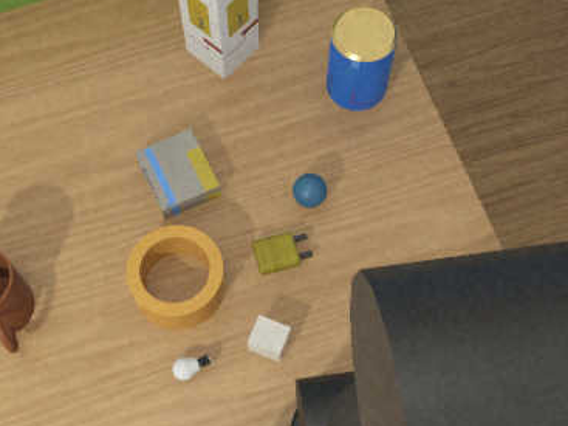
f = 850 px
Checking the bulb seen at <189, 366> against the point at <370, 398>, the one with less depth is the point at <370, 398>.
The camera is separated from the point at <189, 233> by 92.5 cm.
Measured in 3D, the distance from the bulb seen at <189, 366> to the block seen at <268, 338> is 8.9 cm.
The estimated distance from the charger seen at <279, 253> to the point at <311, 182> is 8.9 cm.
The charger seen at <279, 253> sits 94.5 cm from the camera.
